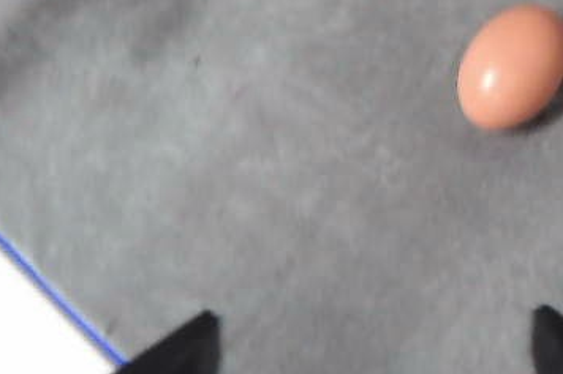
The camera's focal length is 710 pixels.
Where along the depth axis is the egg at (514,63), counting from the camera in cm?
30.0cm

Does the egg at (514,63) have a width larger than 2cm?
Yes

